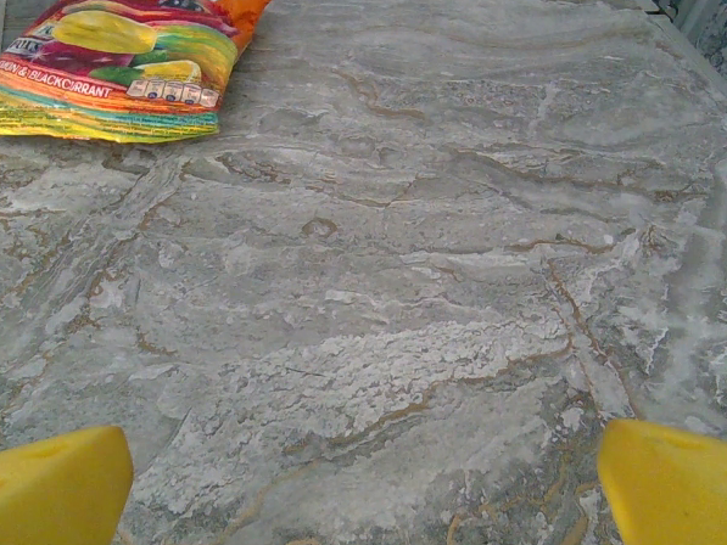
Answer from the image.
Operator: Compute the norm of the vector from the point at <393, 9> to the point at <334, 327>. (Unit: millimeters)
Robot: 257
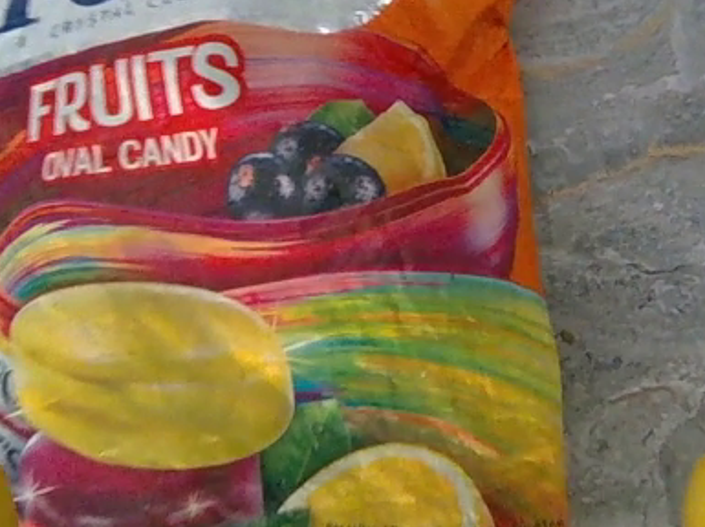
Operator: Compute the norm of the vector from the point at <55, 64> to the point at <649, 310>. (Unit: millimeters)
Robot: 112
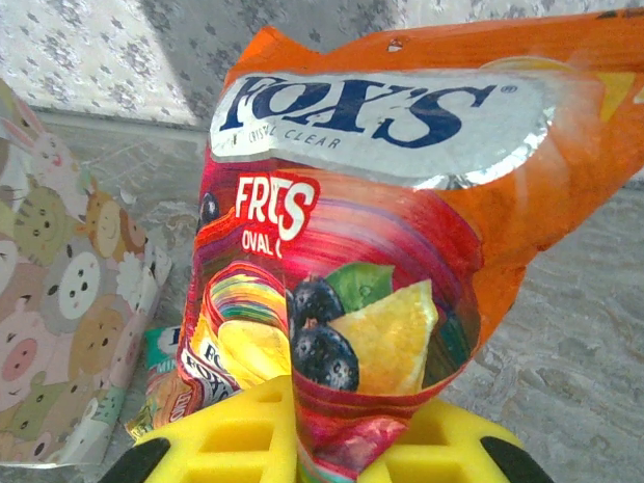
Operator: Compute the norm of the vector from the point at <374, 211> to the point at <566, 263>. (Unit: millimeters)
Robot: 429
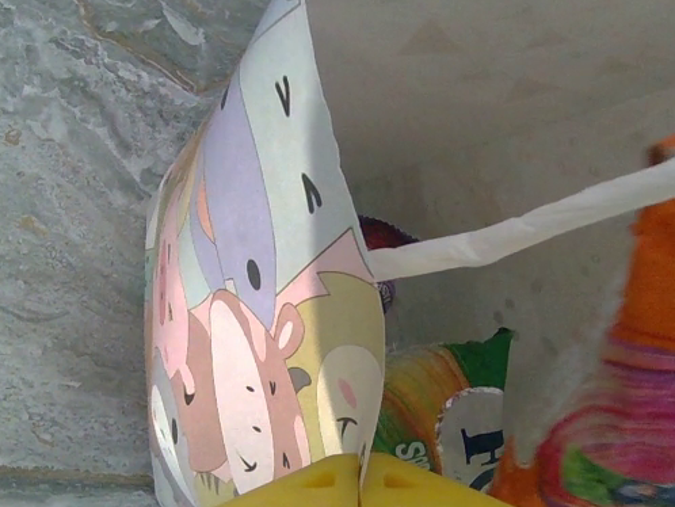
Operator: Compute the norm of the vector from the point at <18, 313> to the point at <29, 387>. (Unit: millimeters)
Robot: 39
